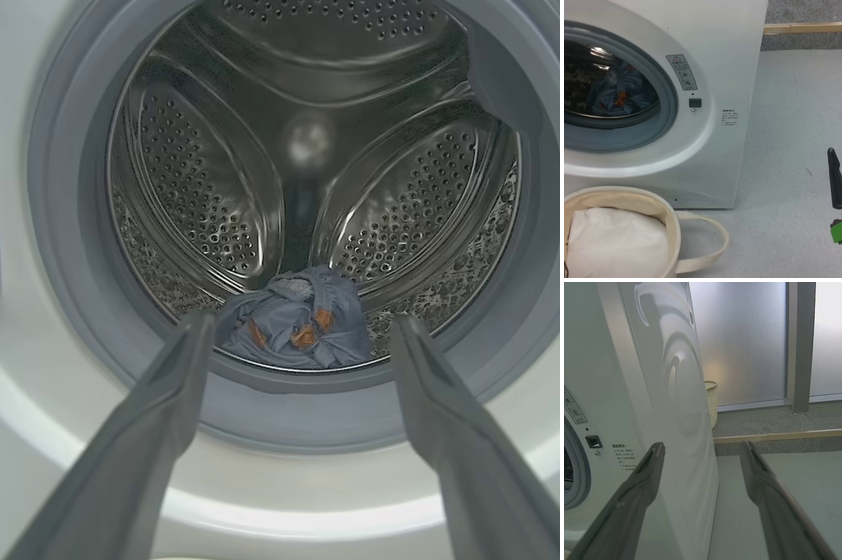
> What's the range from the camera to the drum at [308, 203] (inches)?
23.4 in, roughly.
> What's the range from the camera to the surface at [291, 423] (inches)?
Roughly 14.1 in.
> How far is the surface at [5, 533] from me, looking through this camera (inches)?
Close to 15.5 in.
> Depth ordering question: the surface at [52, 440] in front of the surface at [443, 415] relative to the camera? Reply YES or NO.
NO
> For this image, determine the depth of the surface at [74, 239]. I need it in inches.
That's 10.4 in.
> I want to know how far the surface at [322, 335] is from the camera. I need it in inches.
Roughly 16.9 in from the viewpoint.
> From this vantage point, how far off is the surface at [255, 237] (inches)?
Depth: 24.0 in.
